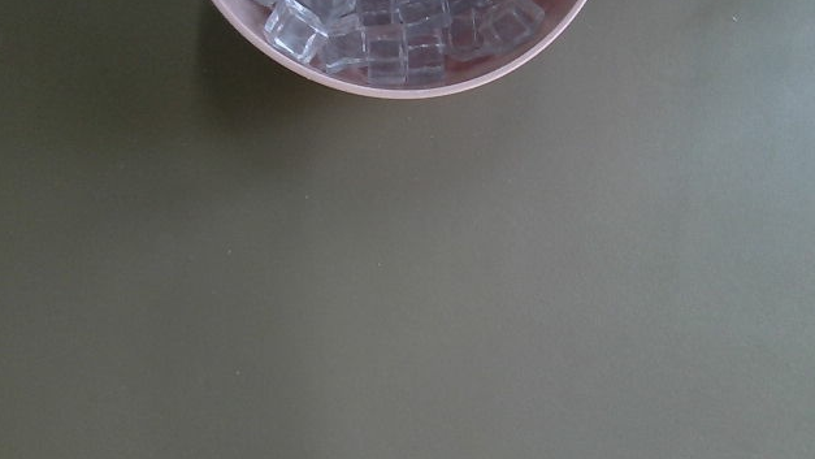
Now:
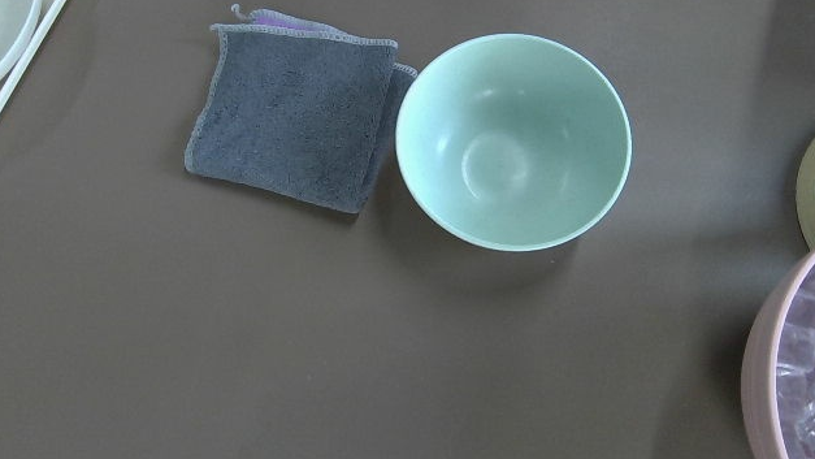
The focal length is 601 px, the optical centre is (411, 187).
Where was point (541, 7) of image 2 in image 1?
out of view
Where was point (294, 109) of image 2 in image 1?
out of view
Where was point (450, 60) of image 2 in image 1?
out of view
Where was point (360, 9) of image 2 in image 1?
out of view
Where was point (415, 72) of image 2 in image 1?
out of view
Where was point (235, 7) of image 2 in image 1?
out of view
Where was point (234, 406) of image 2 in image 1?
out of view
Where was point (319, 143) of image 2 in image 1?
out of view
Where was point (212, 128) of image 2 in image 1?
out of view
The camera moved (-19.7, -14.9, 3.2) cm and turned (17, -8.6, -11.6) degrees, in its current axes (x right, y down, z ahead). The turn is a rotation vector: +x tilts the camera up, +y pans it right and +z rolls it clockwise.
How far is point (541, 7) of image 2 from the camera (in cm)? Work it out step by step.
Same point in image 1: out of view, so can't triangulate
Depth by eye ~ 43.5 cm
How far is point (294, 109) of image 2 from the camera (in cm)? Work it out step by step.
Same point in image 1: out of view, so can't triangulate
Depth by eye ~ 40.9 cm
